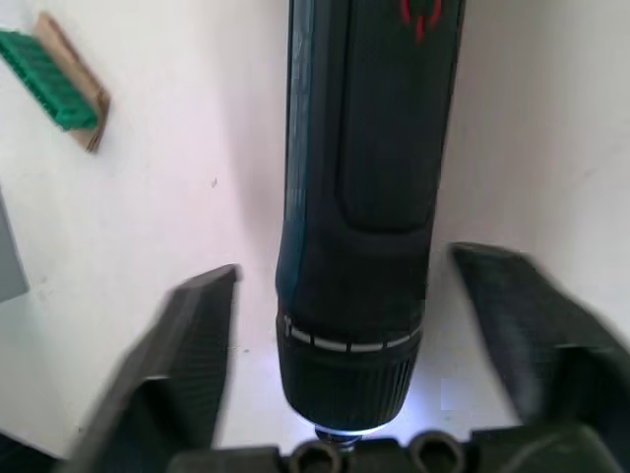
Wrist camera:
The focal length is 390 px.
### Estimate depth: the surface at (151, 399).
roughly 6.5 cm

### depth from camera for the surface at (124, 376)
roughly 6.4 cm

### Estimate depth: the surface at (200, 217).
roughly 14.0 cm

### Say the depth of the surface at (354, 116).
roughly 7.3 cm

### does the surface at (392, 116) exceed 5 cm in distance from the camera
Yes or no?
yes

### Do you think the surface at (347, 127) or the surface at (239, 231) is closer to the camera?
the surface at (347, 127)

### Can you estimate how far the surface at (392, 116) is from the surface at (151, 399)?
roughly 6.7 cm

